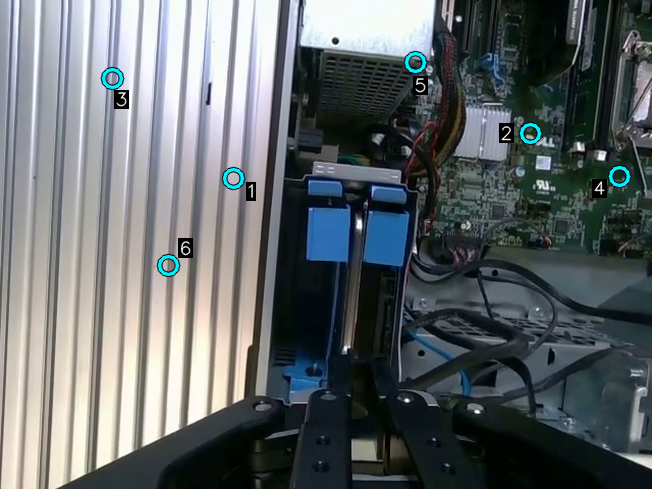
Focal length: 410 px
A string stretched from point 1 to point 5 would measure 0.20m.
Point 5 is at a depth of 0.19m.
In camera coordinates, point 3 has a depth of 0.34m.
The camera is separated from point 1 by 0.35m.
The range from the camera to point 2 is 0.34m.
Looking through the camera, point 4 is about 0.35m away.
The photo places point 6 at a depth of 0.35m.
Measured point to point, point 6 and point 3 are 0.16m apart.
